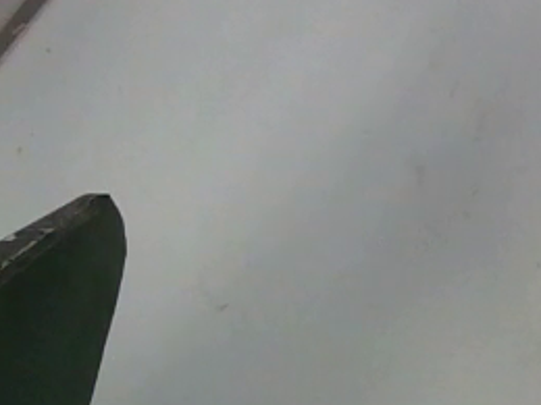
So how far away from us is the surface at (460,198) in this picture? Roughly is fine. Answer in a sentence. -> I'd say 35 cm.
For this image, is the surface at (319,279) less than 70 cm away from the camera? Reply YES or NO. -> YES
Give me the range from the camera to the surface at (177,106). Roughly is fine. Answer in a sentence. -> It's 37 cm away.
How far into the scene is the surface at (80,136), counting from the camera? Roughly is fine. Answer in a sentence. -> The camera is 37 cm from the surface at (80,136).
